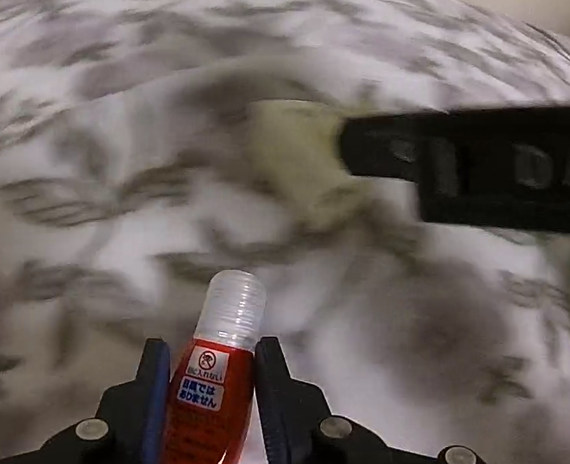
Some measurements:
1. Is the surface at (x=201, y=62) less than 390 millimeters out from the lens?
Yes
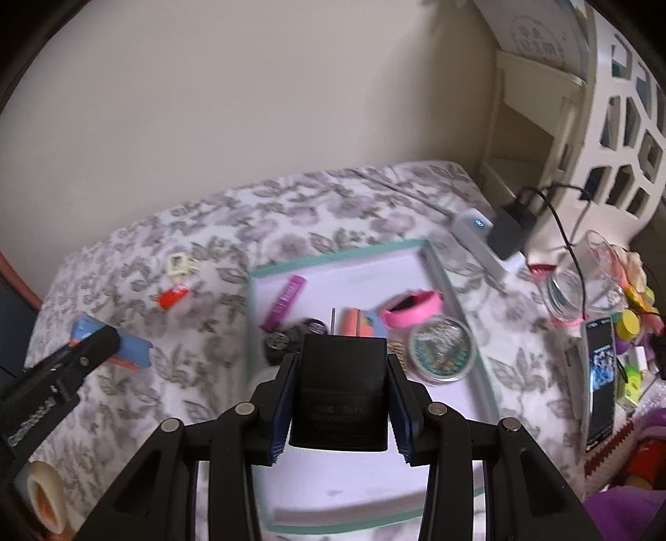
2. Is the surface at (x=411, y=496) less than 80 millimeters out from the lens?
No
